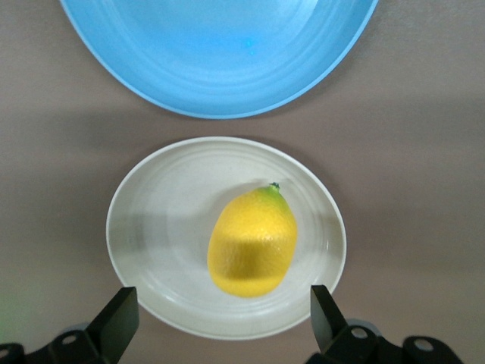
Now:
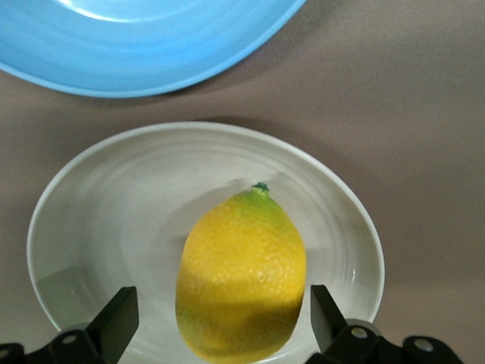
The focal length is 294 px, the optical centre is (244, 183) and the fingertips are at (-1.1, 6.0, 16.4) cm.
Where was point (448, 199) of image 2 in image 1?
[395, 212]
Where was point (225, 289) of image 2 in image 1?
[247, 242]
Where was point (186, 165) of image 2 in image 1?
[225, 164]
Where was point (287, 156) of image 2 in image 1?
[294, 168]
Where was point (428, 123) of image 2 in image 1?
[388, 160]
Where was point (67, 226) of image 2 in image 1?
[135, 194]
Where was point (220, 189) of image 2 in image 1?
[245, 184]
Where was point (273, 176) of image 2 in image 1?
[282, 180]
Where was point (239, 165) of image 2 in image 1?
[261, 169]
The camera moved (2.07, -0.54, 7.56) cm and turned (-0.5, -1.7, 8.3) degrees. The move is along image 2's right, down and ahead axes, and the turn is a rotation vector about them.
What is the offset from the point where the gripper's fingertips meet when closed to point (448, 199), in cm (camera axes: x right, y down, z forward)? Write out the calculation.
Match in image 1: (395, 212)
Lens distortion: small
With the camera's turn undone = (395, 212) rotated by (0.5, 1.7, -8.3) degrees = (409, 187)
Shift in x = 409 - 448 = -39 px
Pixels from centre = 409 - 244 = 165 px
Depth = (focal length * move right - pixels from centre * move ahead) / shift = (294 * 2.07 - 165 * 7.56) / (-39) = (608.58 - 1247.4) / (-39) = -638.82 / (-39) = 16.4 cm
Right of the camera = (x - centre x) * depth / focal length = (448 - 244) * 16.4 / 294 = 11.4 cm
Down from the camera = (y - centre y) * depth / focal length = (199 - 183) * 16.4 / 294 = 0.9 cm
From the fingertips = (right, down, depth) - fingertips = (11.4, 0.9, 16.4) - (-1.1, 6.0, 16.4) = (12.5, -5.1, 0.0) cm
If I closed now, would that point be between the fingertips? no
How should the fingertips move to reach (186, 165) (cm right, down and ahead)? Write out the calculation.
Match in image 1: (225, 164)
Lens distortion: small
With the camera's turn undone = (225, 164) rotated by (0.5, 1.7, -8.3) degrees = (231, 164)
Shift in x = 231 - 186 = 45 px
Pixels from centre = 231 - 244 = -13 px
Depth = (focal length * move right - pixels from centre * move ahead) / shift = (294 * 2.07 - (-13) * 7.56) / 45 = (608.58 - (-98.28)) / 45 = 706.86 / 45 = 15.7 cm
Right of the camera = (x - centre x) * depth / focal length = (186 - 244) * 15.7 / 294 = -3.1 cm
Down from the camera = (y - centre y) * depth / focal length = (165 - 183) * 15.7 / 294 = -1.0 cm
From the fingertips = (right, down, depth) - fingertips = (-3.1, -1.0, 15.7) - (-1.1, 6.0, 16.4) = (-2.0, -7.0, -0.7) cm
If I closed now, would that point be between the fingertips? no
